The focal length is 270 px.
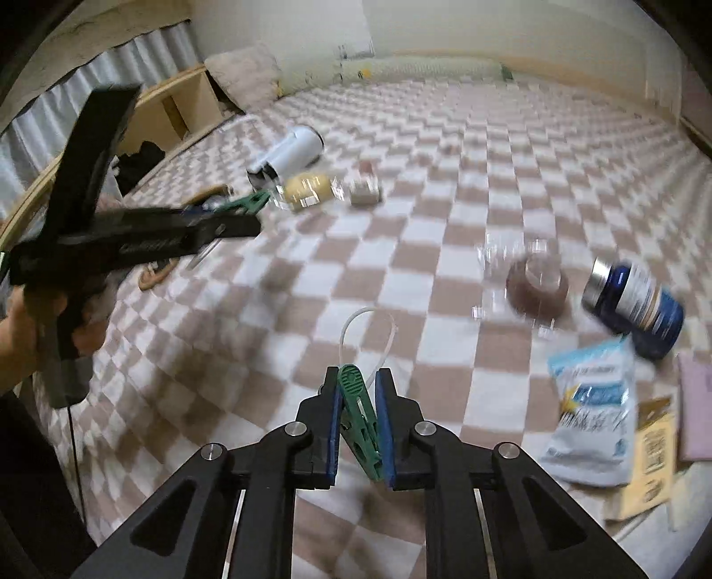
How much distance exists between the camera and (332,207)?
0.301m

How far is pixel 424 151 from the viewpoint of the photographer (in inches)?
13.28

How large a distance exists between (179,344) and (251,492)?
0.782 feet

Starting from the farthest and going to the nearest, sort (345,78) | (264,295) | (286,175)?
(345,78) > (286,175) > (264,295)

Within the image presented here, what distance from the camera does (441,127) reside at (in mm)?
381

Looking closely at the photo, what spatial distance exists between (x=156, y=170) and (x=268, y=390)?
0.889m

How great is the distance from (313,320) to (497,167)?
0.284 meters

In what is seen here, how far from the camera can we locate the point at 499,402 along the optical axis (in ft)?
0.458

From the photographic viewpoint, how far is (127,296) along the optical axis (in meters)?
0.331

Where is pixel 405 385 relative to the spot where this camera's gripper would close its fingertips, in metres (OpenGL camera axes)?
(0.027, -0.012, -0.032)

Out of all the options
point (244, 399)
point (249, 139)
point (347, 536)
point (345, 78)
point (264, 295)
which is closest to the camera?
point (347, 536)

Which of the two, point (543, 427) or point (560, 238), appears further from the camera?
point (560, 238)

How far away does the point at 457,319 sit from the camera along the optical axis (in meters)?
0.179

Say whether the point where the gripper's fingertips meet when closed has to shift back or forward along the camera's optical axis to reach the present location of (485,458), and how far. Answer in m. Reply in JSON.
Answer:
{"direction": "back", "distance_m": 0.066}

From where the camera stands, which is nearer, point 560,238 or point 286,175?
point 560,238

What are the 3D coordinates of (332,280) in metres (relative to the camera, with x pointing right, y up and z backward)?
(-0.022, 0.022, -0.230)

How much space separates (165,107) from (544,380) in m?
1.399

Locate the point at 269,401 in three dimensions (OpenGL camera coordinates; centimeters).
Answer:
(-6.1, -6.5, -17.4)

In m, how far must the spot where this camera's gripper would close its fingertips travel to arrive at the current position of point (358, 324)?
0.071

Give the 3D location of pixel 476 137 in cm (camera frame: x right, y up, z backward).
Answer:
(18.2, 26.0, -33.7)

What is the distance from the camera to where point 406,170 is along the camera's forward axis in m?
0.315

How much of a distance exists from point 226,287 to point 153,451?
0.181 m

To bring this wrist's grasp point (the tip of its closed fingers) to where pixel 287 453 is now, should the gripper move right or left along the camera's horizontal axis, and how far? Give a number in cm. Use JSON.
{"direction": "left", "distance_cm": 2.0}

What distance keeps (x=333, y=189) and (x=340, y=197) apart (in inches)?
1.01

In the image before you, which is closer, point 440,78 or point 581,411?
point 581,411

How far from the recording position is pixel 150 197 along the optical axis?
53.0cm

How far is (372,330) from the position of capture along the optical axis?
7.49 inches
